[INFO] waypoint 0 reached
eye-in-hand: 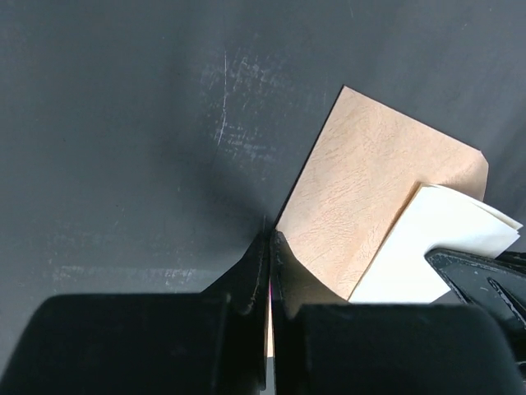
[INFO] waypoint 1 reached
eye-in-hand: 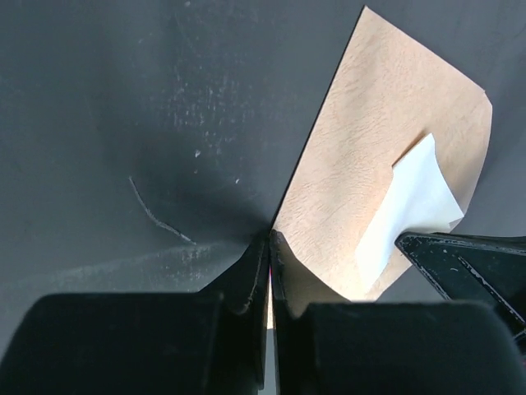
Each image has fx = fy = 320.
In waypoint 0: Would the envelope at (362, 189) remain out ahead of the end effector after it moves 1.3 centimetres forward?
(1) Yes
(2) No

(1)

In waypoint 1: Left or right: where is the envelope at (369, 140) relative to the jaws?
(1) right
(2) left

(1)

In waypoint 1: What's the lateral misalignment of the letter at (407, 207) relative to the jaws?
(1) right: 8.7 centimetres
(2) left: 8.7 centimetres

(1)

